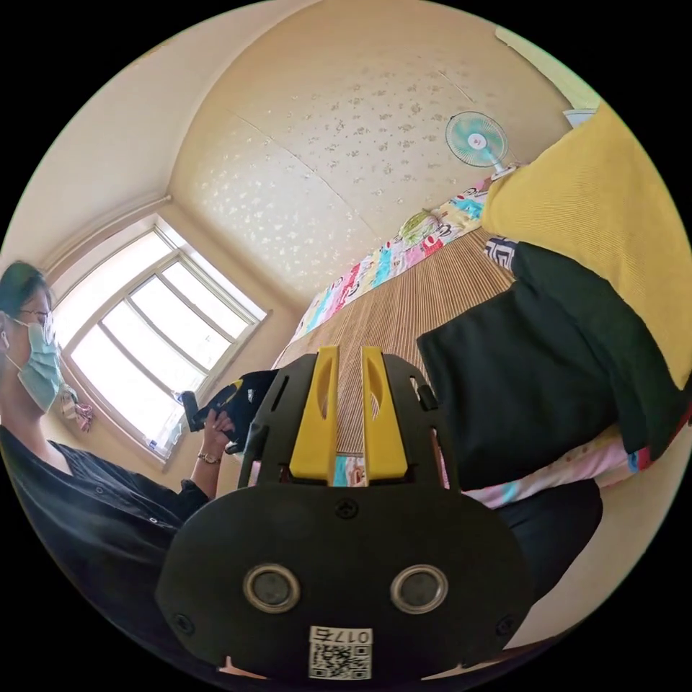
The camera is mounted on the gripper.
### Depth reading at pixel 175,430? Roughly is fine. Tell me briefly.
It's roughly 1.4m from the lens.

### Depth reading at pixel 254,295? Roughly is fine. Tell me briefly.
It's roughly 2.3m from the lens.

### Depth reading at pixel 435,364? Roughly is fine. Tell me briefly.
It's roughly 0.3m from the lens.

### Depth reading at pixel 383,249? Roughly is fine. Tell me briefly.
It's roughly 1.6m from the lens.

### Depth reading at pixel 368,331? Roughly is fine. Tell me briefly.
It's roughly 0.8m from the lens.

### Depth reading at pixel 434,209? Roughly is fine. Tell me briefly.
It's roughly 1.3m from the lens.

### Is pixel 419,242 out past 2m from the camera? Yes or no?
no

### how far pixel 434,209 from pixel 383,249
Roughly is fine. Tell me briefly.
approx 0.6m

